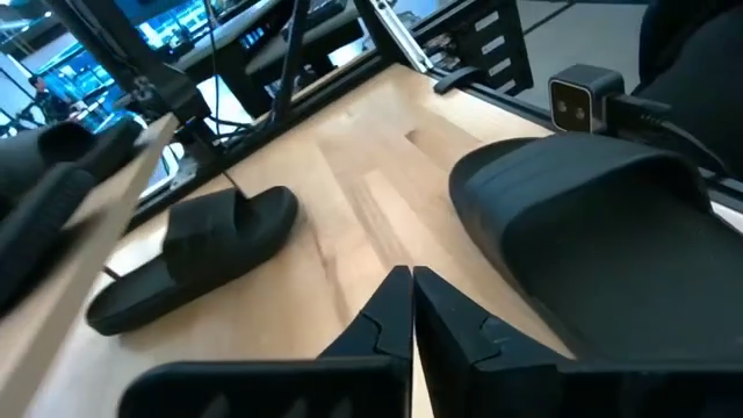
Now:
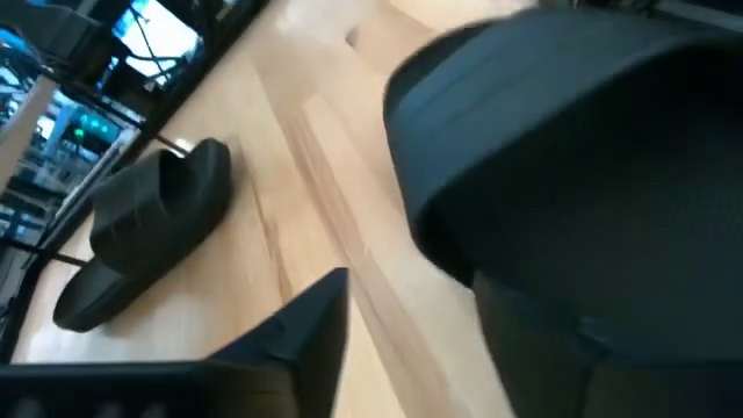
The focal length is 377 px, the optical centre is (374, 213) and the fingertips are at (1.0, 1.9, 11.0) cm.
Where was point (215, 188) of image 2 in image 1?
[283, 224]
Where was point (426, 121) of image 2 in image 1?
[498, 184]
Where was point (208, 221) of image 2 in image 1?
[269, 250]
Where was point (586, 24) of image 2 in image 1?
[601, 143]
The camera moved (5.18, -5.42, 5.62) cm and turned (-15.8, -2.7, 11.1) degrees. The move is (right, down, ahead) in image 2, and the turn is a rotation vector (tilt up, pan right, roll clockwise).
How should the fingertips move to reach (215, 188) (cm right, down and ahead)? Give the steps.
Match in image 1: (283, 224)
Lens distortion: small
With the camera's turn undone = (283, 224) rotated by (15.8, 2.7, -11.1) degrees = (293, 135)
Shift in x = 293 - 215 = 78 px
Pixels from centre = 293 - 374 = -81 px
Depth = (focal length * move right - pixels from centre * move ahead) / shift = (377 * 5.18 - (-81) * 5.62) / 78 = (1952.86 - (-455.22)) / 78 = 2408.08 / 78 = 30.9 cm
Right of the camera = (x - centre x) * depth / focal length = (215 - 374) * 30.9 / 377 = -13.0 cm
Down from the camera = (y - centre y) * depth / focal length = (188 - 213) * 30.9 / 377 = -2.0 cm
From the fingertips = (right, down, depth) - fingertips = (-13.0, -2.0, 30.9) - (1.0, 1.9, 11.0) = (-14.0, -3.9, 19.9) cm
Would closing now pinch that exact spot? no
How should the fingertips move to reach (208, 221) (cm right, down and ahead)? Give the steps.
Match in image 1: (269, 250)
Lens distortion: small
With the camera's turn undone = (269, 250) rotated by (15.8, 2.7, -11.1) degrees = (286, 164)
Shift in x = 286 - 208 = 78 px
Pixels from centre = 286 - 374 = -88 px
Depth = (focal length * move right - pixels from centre * move ahead) / shift = (377 * 5.18 - (-88) * 5.62) / 78 = (1952.86 - (-494.56)) / 78 = 2447.42 / 78 = 31.4 cm
Right of the camera = (x - centre x) * depth / focal length = (208 - 374) * 31.4 / 377 = -13.8 cm
Down from the camera = (y - centre y) * depth / focal length = (221 - 213) * 31.4 / 377 = 0.7 cm
From the fingertips = (right, down, depth) - fingertips = (-13.8, 0.7, 31.4) - (1.0, 1.9, 11.0) = (-14.8, -1.2, 20.4) cm
Would closing now pinch that exact spot? no
